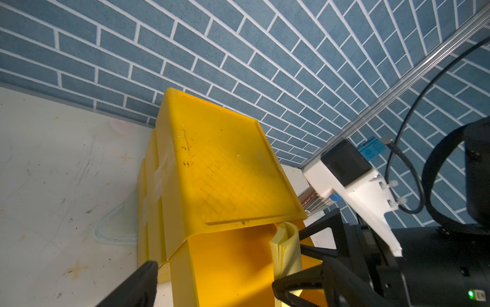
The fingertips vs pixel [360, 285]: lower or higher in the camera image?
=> Higher.
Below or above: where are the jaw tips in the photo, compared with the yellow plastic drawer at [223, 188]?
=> Below.
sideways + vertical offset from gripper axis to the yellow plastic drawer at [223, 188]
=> 1.8 cm to the left; 2.5 cm down.
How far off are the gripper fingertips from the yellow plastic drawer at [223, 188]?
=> ~10.7 cm.
